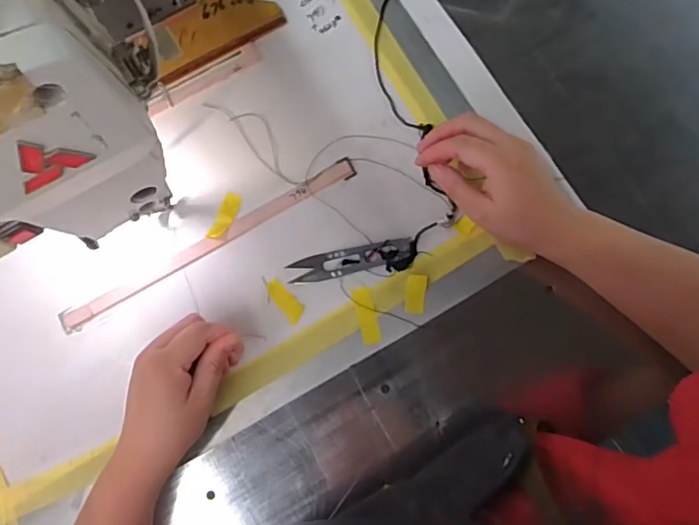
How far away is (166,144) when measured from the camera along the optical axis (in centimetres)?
47.6

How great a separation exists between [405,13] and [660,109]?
9.63 inches

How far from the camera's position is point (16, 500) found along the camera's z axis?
42.6 cm

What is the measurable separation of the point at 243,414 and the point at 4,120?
281mm

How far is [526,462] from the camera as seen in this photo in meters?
0.308

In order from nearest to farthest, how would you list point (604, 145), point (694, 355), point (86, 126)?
point (86, 126) < point (694, 355) < point (604, 145)

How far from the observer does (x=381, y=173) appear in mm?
472

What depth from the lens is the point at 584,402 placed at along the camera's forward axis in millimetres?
522

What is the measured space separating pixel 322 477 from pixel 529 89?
382 mm

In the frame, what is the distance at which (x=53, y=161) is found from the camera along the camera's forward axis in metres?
0.265

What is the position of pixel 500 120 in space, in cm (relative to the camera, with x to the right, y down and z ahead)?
(13.2, -12.4, 47.5)

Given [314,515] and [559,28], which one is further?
[559,28]

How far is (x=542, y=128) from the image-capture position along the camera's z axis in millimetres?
486

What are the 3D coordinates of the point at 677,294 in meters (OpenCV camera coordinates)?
(0.254, 0.025, 0.423)

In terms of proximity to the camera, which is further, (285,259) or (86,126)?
(285,259)

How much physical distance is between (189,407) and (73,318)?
13.9 cm

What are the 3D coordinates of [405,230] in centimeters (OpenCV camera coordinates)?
(4.7, -2.7, 45.8)

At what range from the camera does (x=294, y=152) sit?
47.7cm

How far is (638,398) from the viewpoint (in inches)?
18.74

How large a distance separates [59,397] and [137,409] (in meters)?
0.097

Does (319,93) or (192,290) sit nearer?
(192,290)

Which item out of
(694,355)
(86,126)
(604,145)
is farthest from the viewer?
(604,145)

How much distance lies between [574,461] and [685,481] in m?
0.066
